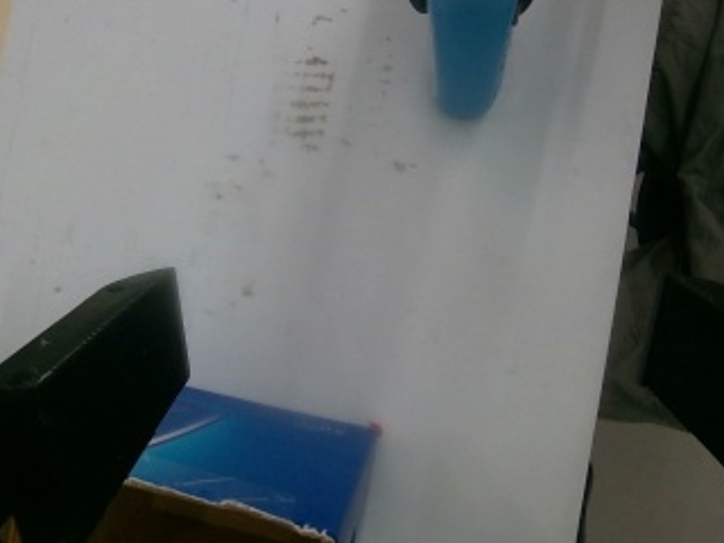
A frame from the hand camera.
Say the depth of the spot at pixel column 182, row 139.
376 millimetres.
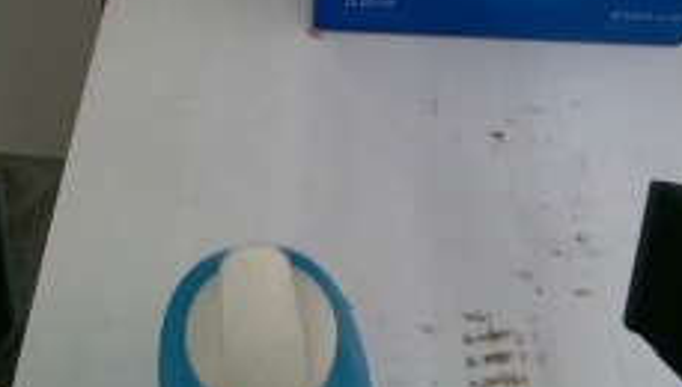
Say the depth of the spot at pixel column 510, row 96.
417 millimetres.
